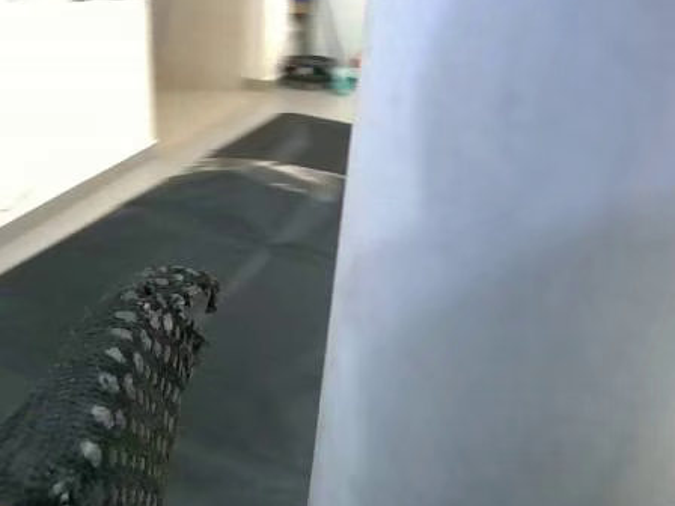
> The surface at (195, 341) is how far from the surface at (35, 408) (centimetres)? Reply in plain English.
From the surface at (35, 408) to the surface at (195, 341) it is 2.8 centimetres.
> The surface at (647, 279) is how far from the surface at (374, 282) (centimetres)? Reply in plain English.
From the surface at (374, 282) to the surface at (647, 279) it is 2.3 centimetres.
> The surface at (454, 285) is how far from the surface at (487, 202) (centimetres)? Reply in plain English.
From the surface at (487, 202) to the surface at (454, 285) it is 0.8 centimetres.
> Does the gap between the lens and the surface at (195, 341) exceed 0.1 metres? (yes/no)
no
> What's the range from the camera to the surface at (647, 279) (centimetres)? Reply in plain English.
The surface at (647, 279) has a depth from the camera of 5.2 centimetres.
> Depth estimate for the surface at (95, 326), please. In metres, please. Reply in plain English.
From where the picture was taken, the surface at (95, 326) is about 0.075 metres away.
